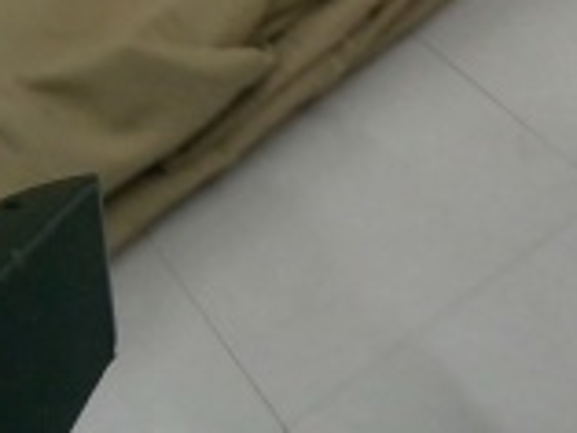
[INFO] farther one between the spot at pixel (x=387, y=383) and the spot at pixel (x=486, y=130): the spot at pixel (x=486, y=130)
[INFO] camera range to the spot at pixel (x=424, y=20): 22.8 cm
[INFO] line length the spot at pixel (x=424, y=20) to the spot at pixel (x=115, y=42): 9.5 cm
[INFO] Euclidean distance the spot at pixel (x=523, y=310) to the spot at pixel (x=387, y=383): 3.4 cm
[INFO] the spot at pixel (x=523, y=310) camera depth: 17.2 cm
